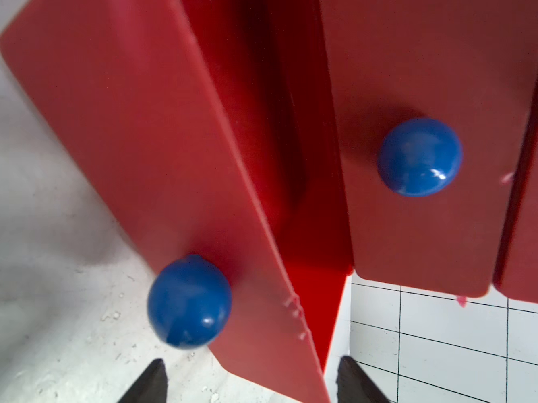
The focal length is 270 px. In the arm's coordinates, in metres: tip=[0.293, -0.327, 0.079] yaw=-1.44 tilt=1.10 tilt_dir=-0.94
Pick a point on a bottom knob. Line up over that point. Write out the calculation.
Bottom knob: pixel (189, 302)
Spot straight below the gripper: (126, 328)
Error right in the image ≈ -0.012 m, after correcting for the viewing angle (in raw pixels, the point is right of the landing spot)
Error up in the image ≈ 0.023 m
Image right, in the arm's axes = (cos(yaw), sin(yaw)) = (cos(-1.44), sin(-1.44)) = (0.130, -0.991)
Image up, in the arm's axes = (-sin(yaw), cos(yaw)) = (0.991, 0.130)
Move = error right · image right + error up · image up = -0.012 · (0.130, -0.991) + 0.023 · (0.991, 0.130) = (0.021, 0.015) m
Target = tip + move = (0.293, -0.327) + (0.021, 0.015) = (0.314, -0.312) m
Distance to move = √(0.021² + 0.015²) = 0.026 m
Lined up before moving (within 0.02 m)? 0.026 ≥ 0.02, so no
